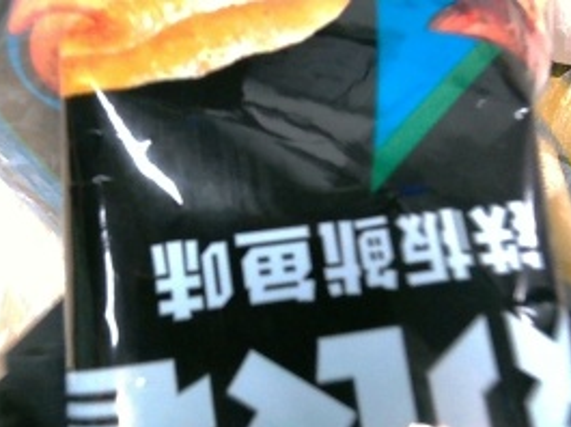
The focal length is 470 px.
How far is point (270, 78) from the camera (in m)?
0.045
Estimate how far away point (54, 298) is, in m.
0.136
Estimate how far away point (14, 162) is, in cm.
8.1
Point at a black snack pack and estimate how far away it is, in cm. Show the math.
Location: (304, 259)
Edges: (71, 261), (549, 258)
Apparent span = √((549 - 71)² + (261 - 258)²) = 478 px
Actual span ≈ 4.1 cm
Depth = focal length · actual span / apparent span = 470 · 4.1 / 478 = 4.0 cm
